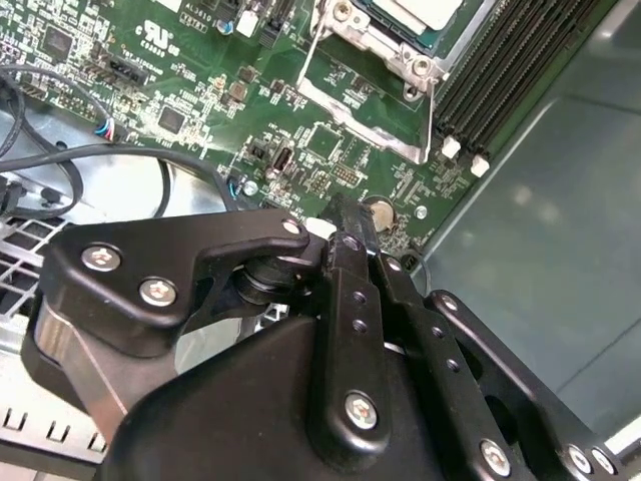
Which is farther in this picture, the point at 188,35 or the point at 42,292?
the point at 188,35

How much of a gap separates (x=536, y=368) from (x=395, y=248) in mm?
116

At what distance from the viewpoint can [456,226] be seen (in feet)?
0.775

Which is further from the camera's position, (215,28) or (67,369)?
(215,28)

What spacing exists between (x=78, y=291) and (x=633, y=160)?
0.618ft

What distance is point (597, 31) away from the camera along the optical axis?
0.657ft

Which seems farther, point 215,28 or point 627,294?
point 215,28

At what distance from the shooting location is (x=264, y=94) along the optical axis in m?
0.203

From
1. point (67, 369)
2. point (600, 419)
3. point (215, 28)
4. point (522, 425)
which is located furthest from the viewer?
point (215, 28)

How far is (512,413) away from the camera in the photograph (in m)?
0.095

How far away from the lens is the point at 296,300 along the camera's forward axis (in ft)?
0.377

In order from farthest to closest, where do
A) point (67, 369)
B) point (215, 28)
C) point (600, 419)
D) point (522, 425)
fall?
point (215, 28)
point (600, 419)
point (522, 425)
point (67, 369)

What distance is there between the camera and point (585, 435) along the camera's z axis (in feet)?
0.288

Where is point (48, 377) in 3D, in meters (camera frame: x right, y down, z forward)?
(-0.052, 0.027, 0.075)

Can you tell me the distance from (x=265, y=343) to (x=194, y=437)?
0.024 meters

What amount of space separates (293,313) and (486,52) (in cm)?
17.1

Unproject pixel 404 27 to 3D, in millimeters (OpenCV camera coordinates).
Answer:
(41, -101, 188)

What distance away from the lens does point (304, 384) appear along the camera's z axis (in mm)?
71

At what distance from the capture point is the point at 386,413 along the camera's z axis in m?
0.064

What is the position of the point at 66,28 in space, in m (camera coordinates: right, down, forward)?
(-0.118, -0.098, 0.183)

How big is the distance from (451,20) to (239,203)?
144 millimetres

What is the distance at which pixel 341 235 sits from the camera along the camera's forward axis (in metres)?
0.128

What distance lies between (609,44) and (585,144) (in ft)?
0.193
